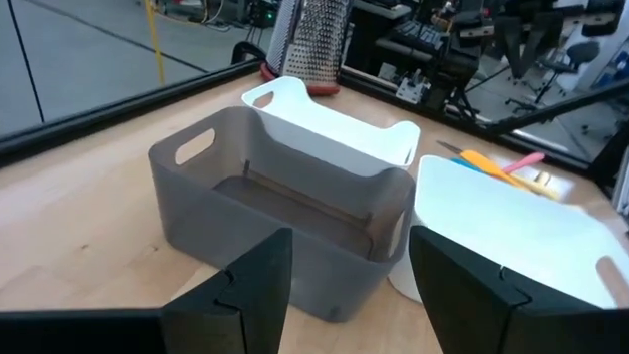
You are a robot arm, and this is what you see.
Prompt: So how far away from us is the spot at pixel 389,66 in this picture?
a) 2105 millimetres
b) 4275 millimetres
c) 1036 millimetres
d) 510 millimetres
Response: c

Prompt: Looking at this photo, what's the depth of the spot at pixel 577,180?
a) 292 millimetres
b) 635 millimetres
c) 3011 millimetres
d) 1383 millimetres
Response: b

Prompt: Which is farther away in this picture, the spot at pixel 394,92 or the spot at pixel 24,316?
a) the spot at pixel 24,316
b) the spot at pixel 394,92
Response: b

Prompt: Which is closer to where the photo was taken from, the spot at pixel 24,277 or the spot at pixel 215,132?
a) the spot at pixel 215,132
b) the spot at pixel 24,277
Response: b

